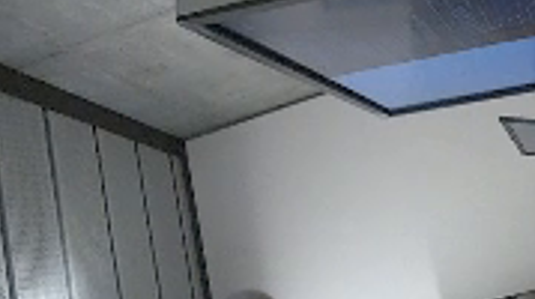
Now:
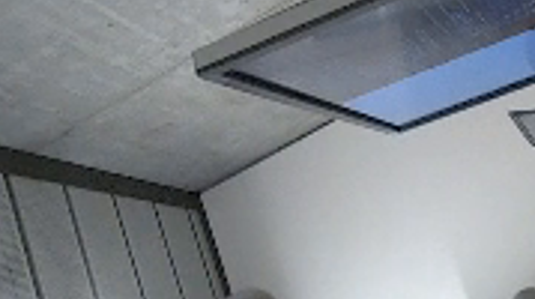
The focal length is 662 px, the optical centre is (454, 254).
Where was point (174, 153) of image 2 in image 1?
[164, 96]
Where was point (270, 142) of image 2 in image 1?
[262, 101]
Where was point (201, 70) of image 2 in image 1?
[183, 18]
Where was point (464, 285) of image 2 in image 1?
[438, 281]
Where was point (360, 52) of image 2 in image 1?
[358, 27]
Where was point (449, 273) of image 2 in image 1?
[425, 267]
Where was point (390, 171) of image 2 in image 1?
[377, 153]
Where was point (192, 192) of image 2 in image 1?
[178, 139]
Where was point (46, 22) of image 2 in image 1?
out of view
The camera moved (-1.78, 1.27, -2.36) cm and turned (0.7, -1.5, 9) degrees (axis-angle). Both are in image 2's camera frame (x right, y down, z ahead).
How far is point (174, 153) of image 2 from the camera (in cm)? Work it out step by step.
Same point in image 1: (164, 96)
Lens distortion: small, but non-square pixels can throw off triangulation
Depth: about 231.1 cm
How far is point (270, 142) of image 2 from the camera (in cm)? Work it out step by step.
Same point in image 1: (262, 101)
Lens distortion: small, but non-square pixels can throw off triangulation
Depth: about 255.1 cm
